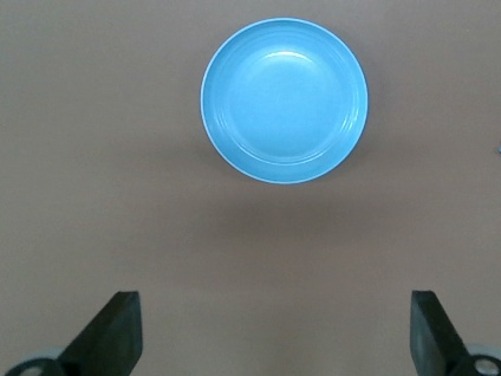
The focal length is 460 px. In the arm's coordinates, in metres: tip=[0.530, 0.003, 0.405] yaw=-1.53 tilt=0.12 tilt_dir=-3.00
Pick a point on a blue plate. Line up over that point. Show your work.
Blue plate: at (285, 92)
Spot straight below the gripper: (293, 109)
Offset right in the picture ≈ -0.009 m
Offset up in the picture ≈ 0.020 m
Picture right, in the arm's axes = (cos(yaw), sin(yaw)) = (cos(-1.53), sin(-1.53)) = (0.041, -0.999)
Picture up, in the arm's axes = (-sin(yaw), cos(yaw)) = (0.999, 0.041)
Move = offset right × picture right + offset up × picture up = -0.009 × (0.041, -0.999) + 0.020 × (0.999, 0.041) = (0.020, 0.010) m
Goal = tip + move = (0.530, 0.003) + (0.020, 0.010) = (0.550, 0.013) m
Distance to move = √(0.020² + 0.010²) = 0.022 m
Lined up before moving (within 0.02 m)? 0.022 ≥ 0.02, so no
